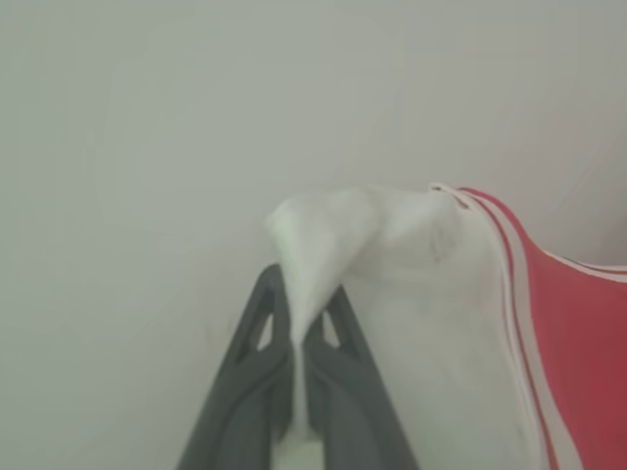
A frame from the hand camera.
1. Please estimate how far the spot at pixel (430, 135) lies from the spot at pixel (331, 59).
1) 694 millimeters
2) 145 millimeters
3) 66 millimeters
4) 317 millimeters
3) 66 millimeters
2. Tell me the distance from the viewpoint to the spot at pixel (430, 135).
1) 281 millimeters
2) 423 millimeters
3) 637 millimeters
4) 958 millimeters
1) 281 millimeters
3. Of the spot at pixel (242, 133) and the spot at pixel (563, 142), which has the smaller depth?
1) the spot at pixel (563, 142)
2) the spot at pixel (242, 133)
2) the spot at pixel (242, 133)
4. am i right that the spot at pixel (331, 59) is further from camera than the spot at pixel (588, 175)
1) Yes
2) No
2) No
